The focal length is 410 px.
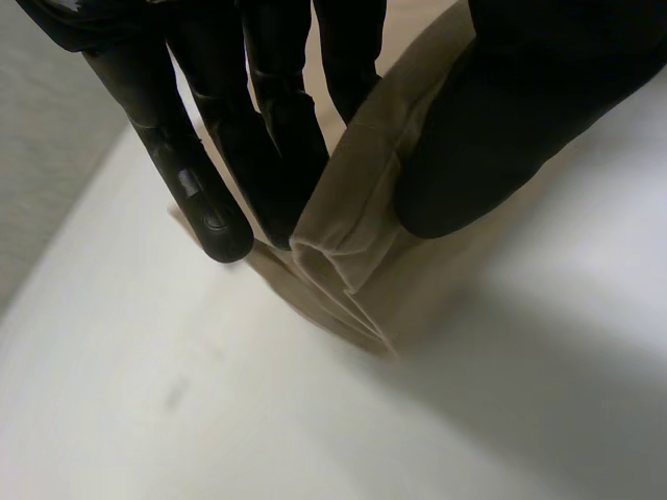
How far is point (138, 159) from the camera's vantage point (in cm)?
64.2

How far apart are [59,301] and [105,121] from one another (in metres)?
0.34

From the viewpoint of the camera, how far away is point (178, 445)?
28.2 cm

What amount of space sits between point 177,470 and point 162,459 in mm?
21

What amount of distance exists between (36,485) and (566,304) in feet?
1.54

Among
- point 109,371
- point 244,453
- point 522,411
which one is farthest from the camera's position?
point 109,371

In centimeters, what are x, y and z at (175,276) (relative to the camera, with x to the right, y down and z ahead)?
(-15.1, 2.2, 38.8)

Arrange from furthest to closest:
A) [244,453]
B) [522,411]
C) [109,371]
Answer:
[109,371], [244,453], [522,411]

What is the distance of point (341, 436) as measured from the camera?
21.2cm

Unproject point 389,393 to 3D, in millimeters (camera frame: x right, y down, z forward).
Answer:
(28, 71, 207)

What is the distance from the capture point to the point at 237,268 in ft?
1.10

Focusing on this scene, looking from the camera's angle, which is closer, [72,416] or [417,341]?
[417,341]

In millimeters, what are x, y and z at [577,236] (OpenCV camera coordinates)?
(111, -8, 185)

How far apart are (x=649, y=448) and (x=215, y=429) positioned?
0.758 feet

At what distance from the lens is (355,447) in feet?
0.67

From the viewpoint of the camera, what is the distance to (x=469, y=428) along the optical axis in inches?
6.99

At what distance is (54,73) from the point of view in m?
0.66

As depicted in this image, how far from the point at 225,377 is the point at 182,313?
0.310ft

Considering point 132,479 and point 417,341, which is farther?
point 132,479

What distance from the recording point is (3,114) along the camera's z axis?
2.065 feet

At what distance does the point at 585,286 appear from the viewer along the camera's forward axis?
0.17 meters

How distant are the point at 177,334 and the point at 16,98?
1.845ft
